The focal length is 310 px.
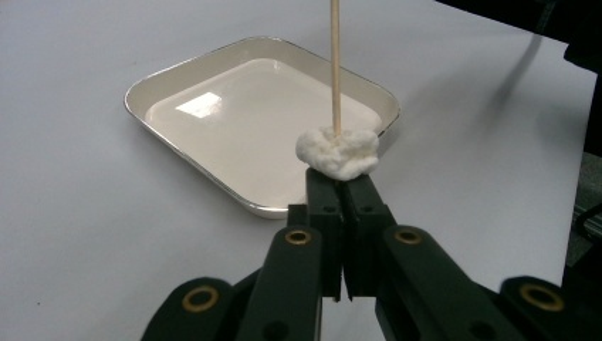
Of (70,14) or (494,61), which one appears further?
(494,61)

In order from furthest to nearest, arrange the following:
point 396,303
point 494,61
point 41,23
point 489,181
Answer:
point 494,61
point 41,23
point 489,181
point 396,303

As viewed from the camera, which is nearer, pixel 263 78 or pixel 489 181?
pixel 489 181

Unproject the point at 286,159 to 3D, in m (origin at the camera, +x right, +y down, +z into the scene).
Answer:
(-0.009, -0.006, 0.195)

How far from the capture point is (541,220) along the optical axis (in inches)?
7.41

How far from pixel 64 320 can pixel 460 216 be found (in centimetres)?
20.2

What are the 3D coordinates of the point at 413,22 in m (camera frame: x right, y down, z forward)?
(0.152, -0.197, 0.408)

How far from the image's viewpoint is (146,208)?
0.530ft

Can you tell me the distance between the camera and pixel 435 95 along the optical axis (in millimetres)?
277

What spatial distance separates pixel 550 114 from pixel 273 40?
260mm

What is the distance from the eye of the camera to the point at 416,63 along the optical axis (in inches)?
12.55

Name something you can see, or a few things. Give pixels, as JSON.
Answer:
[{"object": "loaded skewer", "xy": [334, 67]}]

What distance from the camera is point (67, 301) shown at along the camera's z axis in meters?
0.13

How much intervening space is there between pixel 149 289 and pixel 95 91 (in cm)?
16.4

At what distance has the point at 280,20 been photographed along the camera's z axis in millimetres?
355

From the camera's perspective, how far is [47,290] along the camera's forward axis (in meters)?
0.13

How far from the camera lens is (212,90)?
23.7 cm

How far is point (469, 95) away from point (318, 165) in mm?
251
